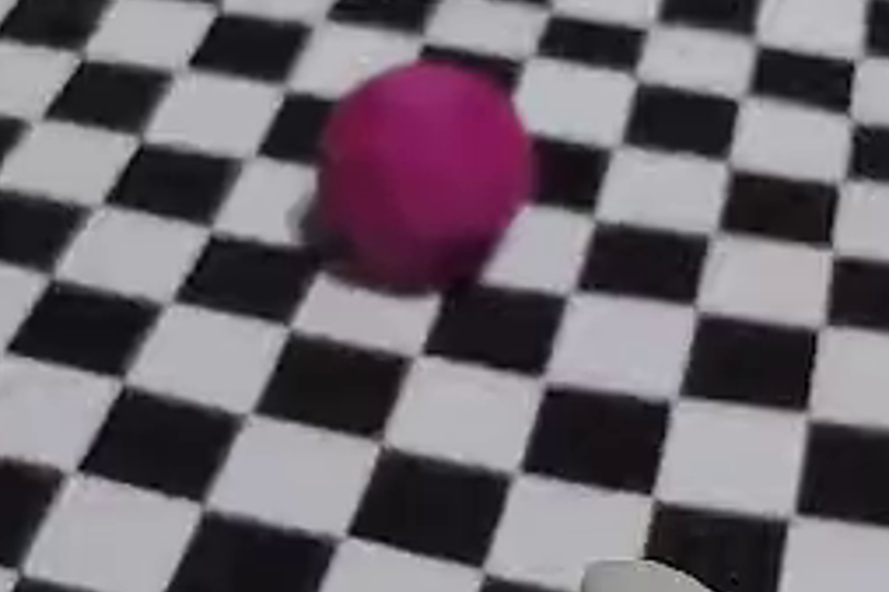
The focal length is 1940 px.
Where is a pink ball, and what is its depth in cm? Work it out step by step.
Location: (428, 148)
Edge pixels: (352, 269), (483, 79)
Apparent span = √((483 - 352)² + (269 - 79)²) = 231 px
Actual span ≈ 3.7 cm
Distance = focal length × actual span / apparent span = 1940 × 3.7 / 231 = 31.1 cm
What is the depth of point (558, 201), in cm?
32.2
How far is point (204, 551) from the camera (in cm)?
26.2
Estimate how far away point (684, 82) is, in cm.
34.8
